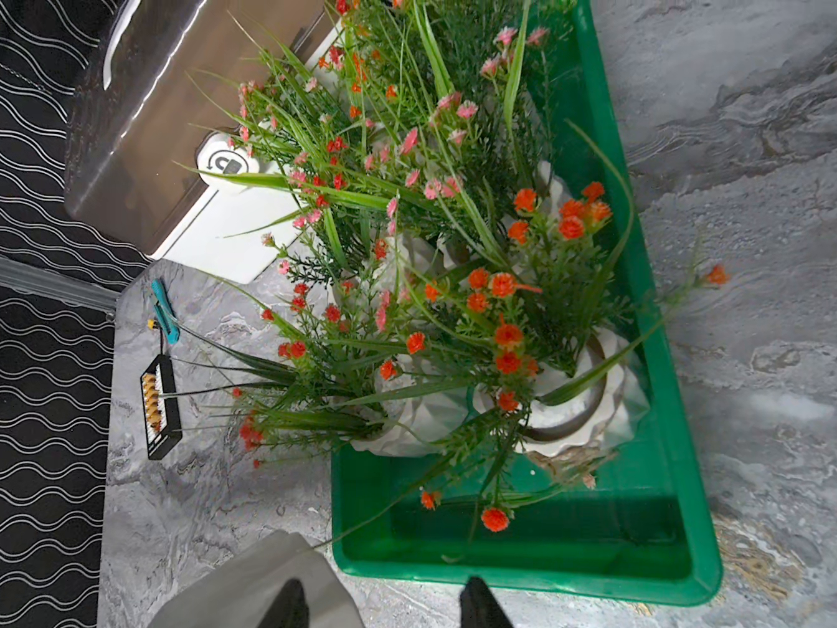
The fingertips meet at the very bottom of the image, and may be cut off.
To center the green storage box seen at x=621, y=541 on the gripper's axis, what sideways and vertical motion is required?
0.149 metres right, then 0.125 metres down
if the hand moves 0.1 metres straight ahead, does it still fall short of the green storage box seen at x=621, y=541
Yes
